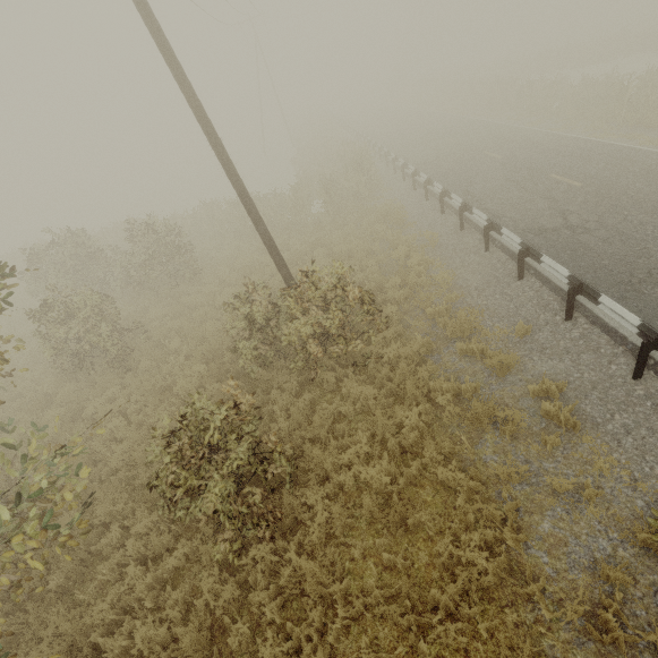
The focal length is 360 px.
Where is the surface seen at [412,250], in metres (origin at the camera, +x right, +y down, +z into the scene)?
(2.94, -2.70, 12.62)

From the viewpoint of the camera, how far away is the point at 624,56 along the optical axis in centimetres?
3056

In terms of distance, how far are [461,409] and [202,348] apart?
7355 millimetres

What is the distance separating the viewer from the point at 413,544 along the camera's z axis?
17.3 ft

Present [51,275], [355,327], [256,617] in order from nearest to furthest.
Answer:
[256,617] < [355,327] < [51,275]

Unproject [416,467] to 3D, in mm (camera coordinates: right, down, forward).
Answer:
(1489, 2349, 6043)

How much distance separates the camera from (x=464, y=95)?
33746 millimetres

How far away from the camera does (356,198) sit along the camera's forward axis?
1860 cm

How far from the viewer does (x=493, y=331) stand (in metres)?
8.13

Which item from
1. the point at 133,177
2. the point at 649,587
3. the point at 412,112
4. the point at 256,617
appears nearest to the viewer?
the point at 649,587

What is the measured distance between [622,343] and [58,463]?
963cm

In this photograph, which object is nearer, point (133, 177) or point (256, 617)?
point (256, 617)

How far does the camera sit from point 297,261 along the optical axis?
1499cm

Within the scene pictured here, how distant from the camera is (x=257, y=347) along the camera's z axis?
9194 millimetres

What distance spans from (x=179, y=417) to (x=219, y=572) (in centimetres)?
254

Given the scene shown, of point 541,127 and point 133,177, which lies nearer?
point 541,127

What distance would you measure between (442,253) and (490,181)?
5726 millimetres

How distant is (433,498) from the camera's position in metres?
5.81

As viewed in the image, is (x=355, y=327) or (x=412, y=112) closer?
(x=355, y=327)
